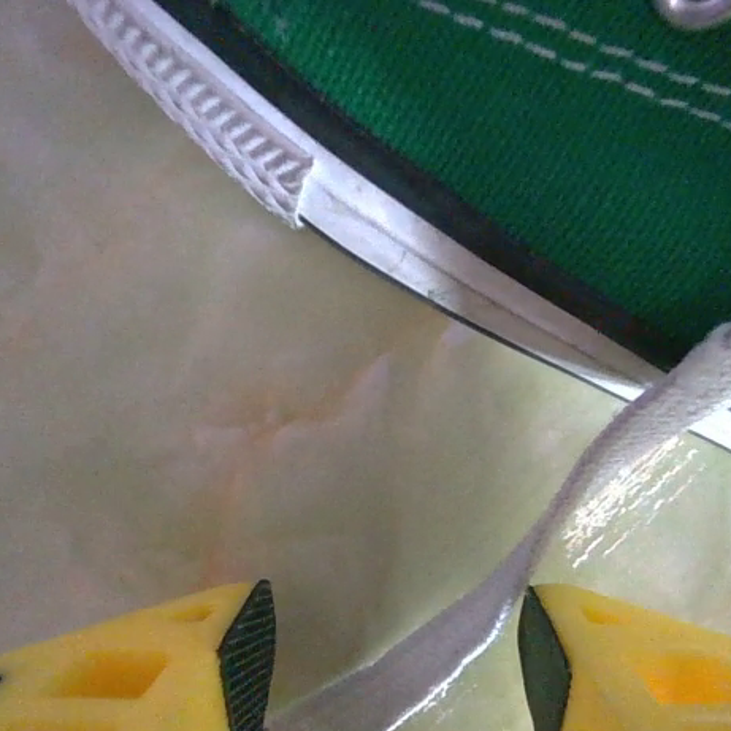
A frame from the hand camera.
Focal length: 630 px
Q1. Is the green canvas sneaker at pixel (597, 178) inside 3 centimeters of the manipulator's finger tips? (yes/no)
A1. no

